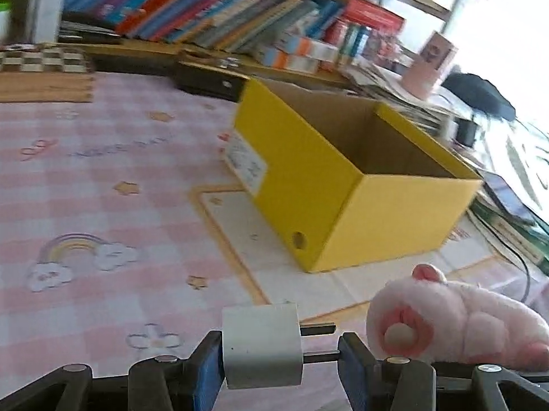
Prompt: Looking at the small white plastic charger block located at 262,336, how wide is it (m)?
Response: about 0.024 meters

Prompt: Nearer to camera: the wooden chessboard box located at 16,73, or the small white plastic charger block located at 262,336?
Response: the small white plastic charger block

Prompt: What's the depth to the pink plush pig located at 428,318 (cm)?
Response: about 18.6 centimeters

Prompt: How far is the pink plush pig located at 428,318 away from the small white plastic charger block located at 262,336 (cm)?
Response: about 9.4 centimeters

